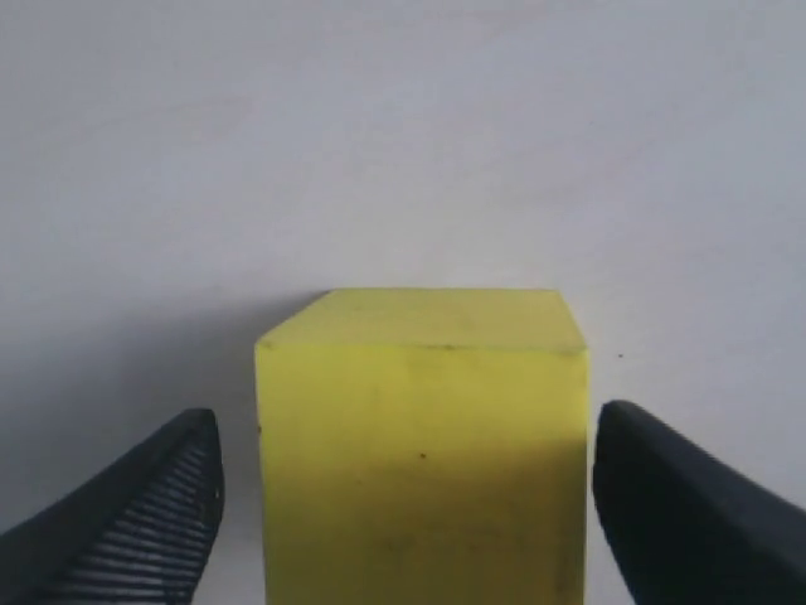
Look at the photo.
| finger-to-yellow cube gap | 14 mm. |
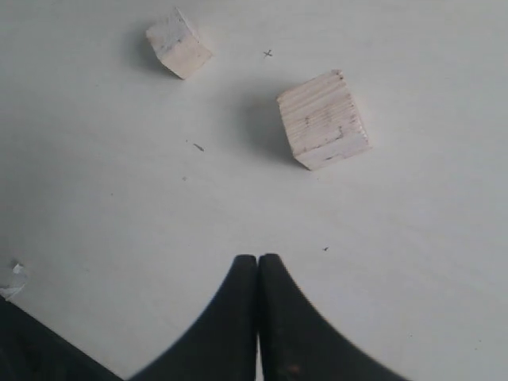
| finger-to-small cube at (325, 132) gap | 170 mm. |
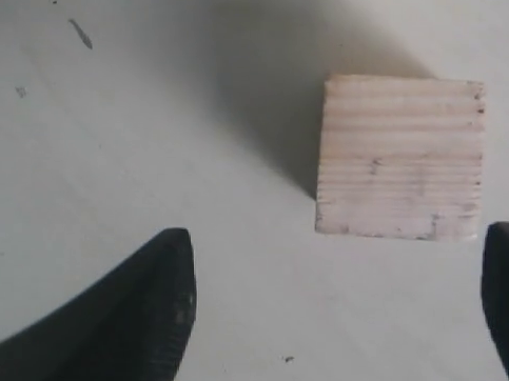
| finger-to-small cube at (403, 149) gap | 51 mm. |
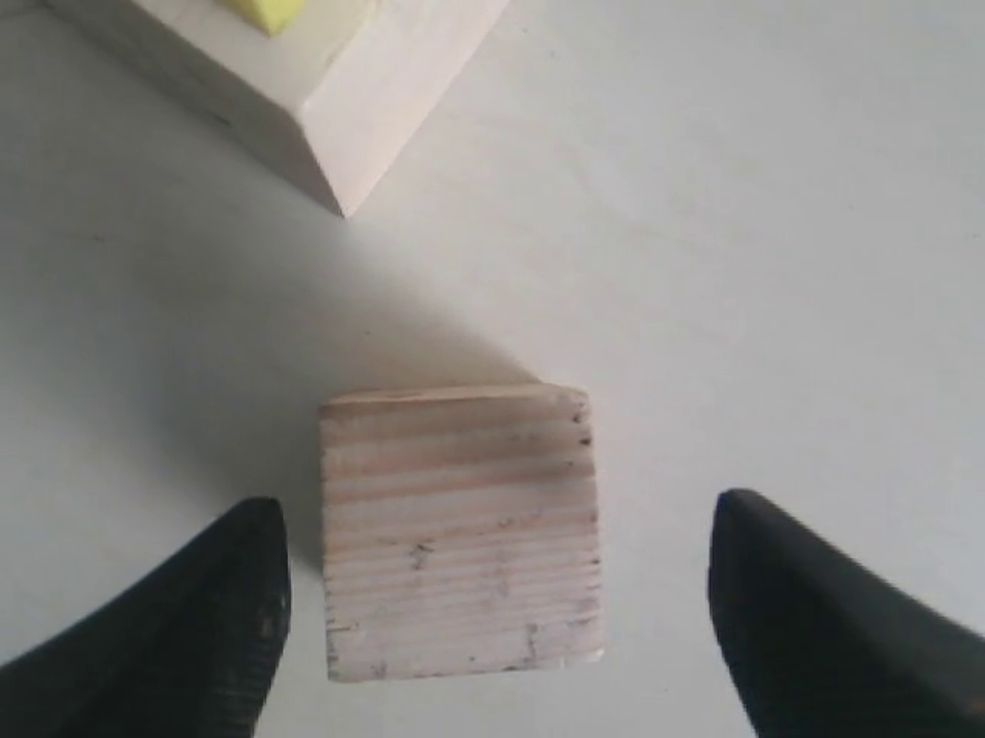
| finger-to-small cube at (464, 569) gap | 21 mm. |
